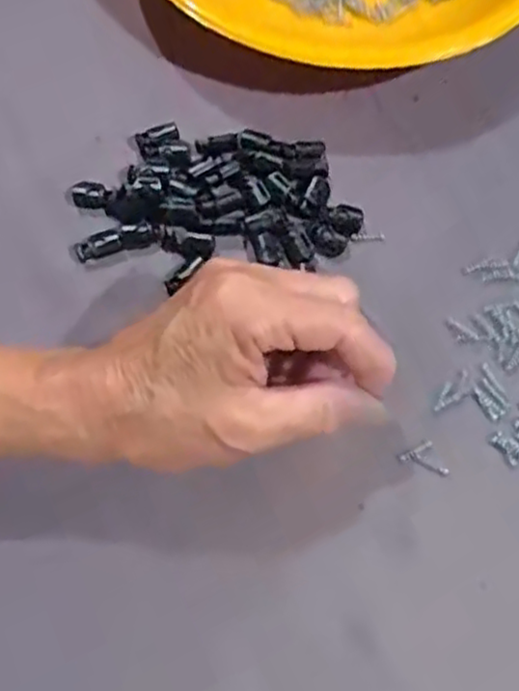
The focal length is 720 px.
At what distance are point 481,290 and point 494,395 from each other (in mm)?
51

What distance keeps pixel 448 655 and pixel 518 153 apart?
0.239 m

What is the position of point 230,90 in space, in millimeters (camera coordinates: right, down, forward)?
(-15, -132, 363)

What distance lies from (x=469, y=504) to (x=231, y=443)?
0.111m

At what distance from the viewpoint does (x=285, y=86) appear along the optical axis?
0.364 meters

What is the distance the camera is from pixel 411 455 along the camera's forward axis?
30.7 cm

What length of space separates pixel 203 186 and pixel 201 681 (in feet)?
0.701

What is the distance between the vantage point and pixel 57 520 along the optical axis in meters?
0.300

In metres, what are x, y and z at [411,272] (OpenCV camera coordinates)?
(0.072, -0.035, 0.334)

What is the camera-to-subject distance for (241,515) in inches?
11.72

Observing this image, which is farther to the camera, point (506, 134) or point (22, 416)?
point (506, 134)

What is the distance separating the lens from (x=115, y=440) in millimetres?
264

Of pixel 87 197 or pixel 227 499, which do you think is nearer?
pixel 227 499

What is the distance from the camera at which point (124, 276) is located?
338 millimetres

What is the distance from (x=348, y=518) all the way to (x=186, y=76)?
0.234 meters

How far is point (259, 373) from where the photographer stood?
0.268 meters

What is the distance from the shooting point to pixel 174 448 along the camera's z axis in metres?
0.263

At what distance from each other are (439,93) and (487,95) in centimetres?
2.6

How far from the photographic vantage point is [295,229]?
0.337 meters

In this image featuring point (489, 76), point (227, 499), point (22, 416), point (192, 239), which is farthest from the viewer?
point (489, 76)

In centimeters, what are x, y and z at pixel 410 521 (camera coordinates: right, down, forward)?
(6.3, 7.3, 29.9)

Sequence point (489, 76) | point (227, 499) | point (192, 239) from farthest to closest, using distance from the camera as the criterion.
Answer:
point (489, 76) → point (192, 239) → point (227, 499)
